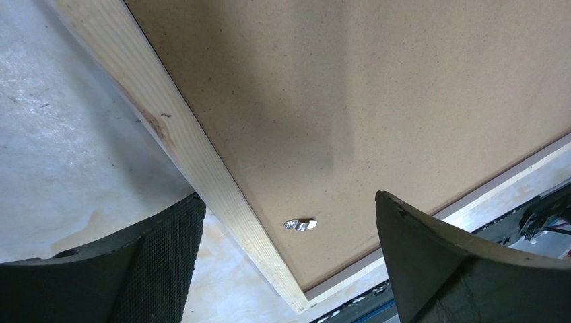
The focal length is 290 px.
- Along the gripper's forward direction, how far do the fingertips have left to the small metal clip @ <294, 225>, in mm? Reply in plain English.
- 13 millimetres along the approach axis.
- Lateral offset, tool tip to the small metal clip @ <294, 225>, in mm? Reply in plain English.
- From here, 3 millimetres right.
